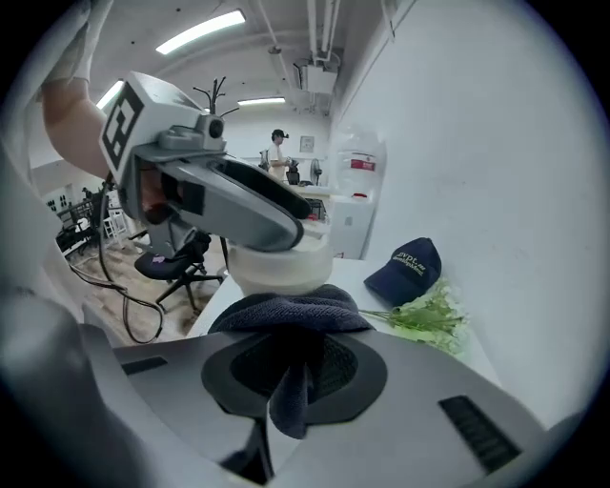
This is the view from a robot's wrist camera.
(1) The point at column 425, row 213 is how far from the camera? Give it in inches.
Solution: roughly 18.8 in
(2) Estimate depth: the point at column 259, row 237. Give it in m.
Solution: roughly 0.083 m
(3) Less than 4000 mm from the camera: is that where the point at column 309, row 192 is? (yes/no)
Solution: yes
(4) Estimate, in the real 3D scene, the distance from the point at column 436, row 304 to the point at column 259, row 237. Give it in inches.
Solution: roughly 12.9 in
